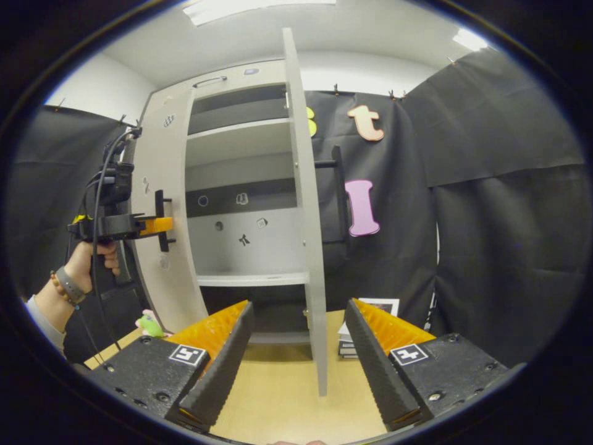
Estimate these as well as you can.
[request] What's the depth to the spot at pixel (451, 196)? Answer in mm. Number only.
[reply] 292
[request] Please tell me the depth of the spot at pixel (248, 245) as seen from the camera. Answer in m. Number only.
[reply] 0.294
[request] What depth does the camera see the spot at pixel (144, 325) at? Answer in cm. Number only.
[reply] 19.8
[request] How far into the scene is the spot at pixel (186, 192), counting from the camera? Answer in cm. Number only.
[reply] 29.3
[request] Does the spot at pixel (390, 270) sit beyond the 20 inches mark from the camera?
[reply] No
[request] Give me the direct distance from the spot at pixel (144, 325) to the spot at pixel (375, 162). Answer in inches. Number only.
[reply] 20.9
